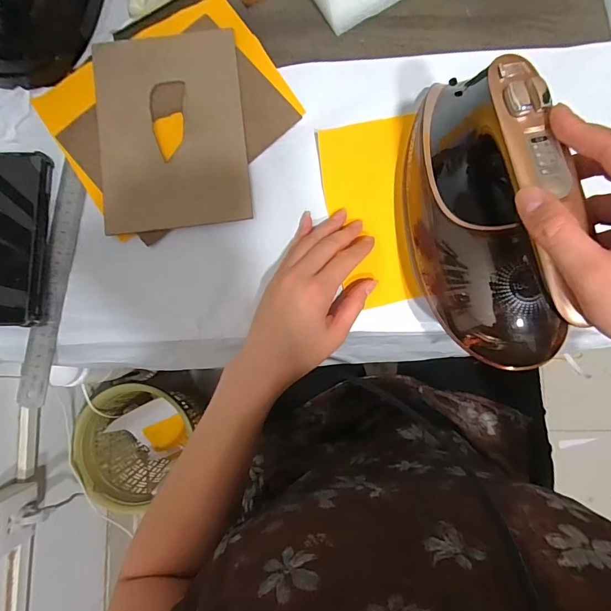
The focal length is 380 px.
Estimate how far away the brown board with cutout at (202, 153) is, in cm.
36.8
